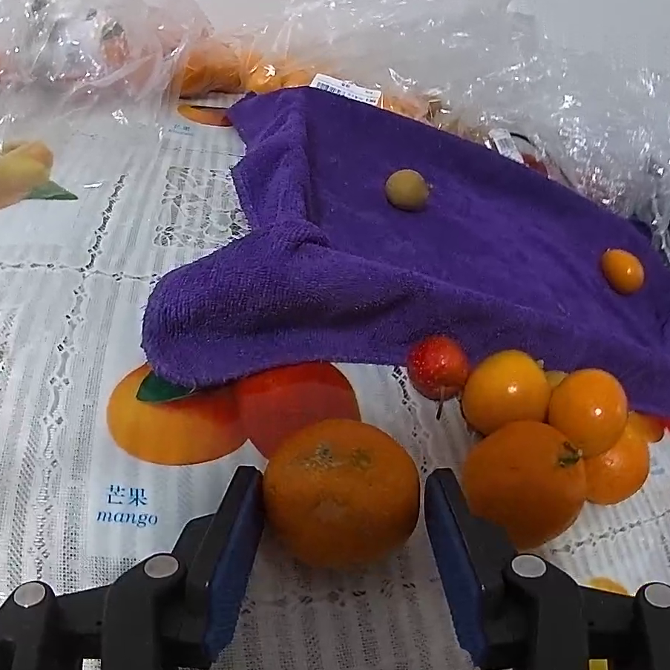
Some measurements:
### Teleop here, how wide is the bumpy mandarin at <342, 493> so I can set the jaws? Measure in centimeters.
3.8 centimeters

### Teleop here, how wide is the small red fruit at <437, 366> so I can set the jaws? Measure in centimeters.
2.3 centimeters

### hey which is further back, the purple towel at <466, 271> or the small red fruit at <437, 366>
the purple towel

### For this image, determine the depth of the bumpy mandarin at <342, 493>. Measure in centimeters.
10.1 centimeters

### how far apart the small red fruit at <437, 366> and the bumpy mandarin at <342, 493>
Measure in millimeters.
75 millimeters

